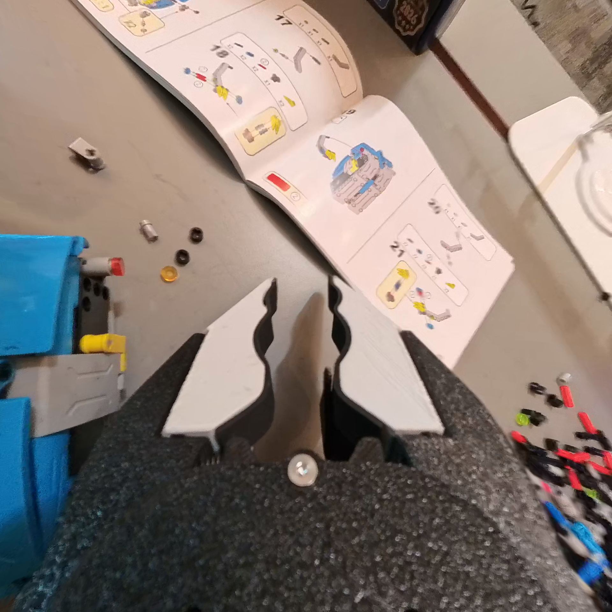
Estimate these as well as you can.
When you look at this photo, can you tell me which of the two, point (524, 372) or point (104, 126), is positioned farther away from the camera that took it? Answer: point (524, 372)
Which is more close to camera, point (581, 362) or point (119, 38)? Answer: point (119, 38)
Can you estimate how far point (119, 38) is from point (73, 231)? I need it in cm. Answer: 12.2
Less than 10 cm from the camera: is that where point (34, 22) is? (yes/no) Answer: No.
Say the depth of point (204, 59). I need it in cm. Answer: 15.6
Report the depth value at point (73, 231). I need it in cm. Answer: 13.2
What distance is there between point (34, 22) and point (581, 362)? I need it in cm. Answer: 44.5
